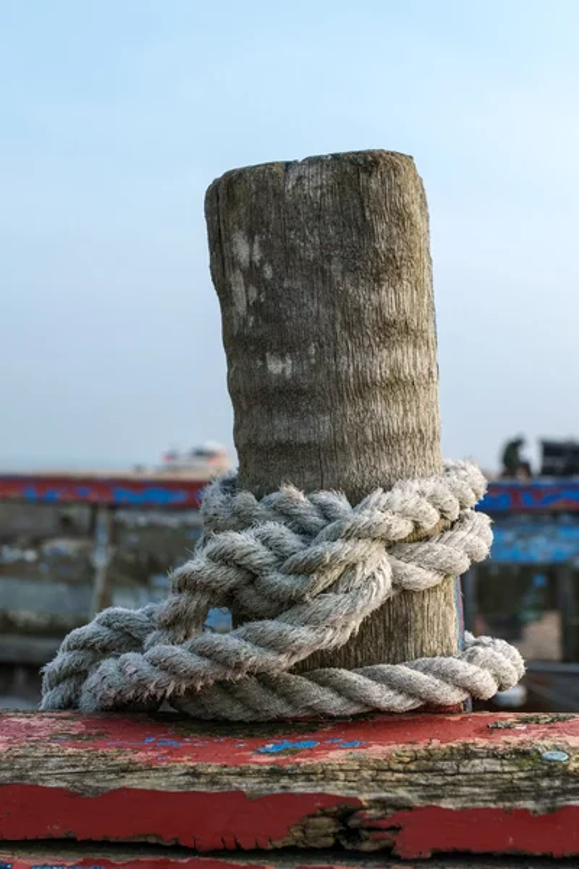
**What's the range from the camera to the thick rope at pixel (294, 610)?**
It's about 41.4 inches away.

